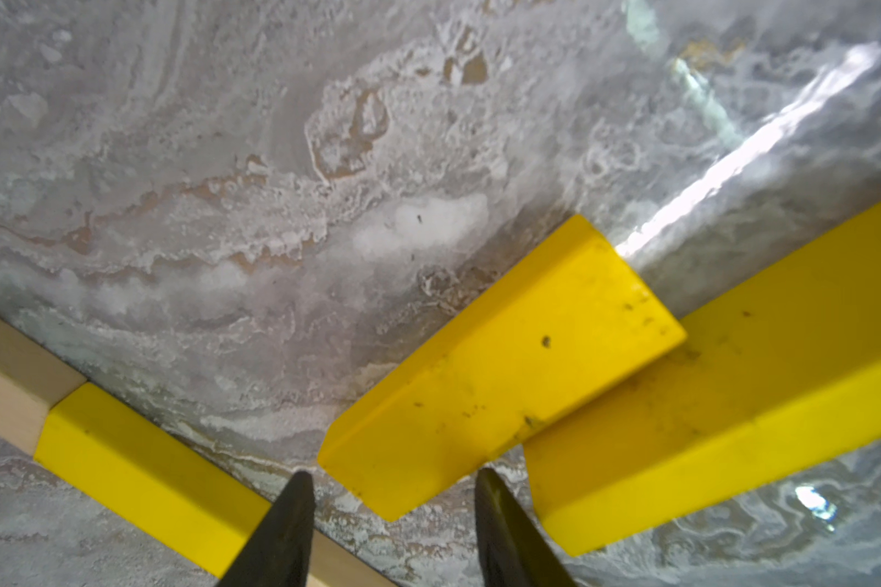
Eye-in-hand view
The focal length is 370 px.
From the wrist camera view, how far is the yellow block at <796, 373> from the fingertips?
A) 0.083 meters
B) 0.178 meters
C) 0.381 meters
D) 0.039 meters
A
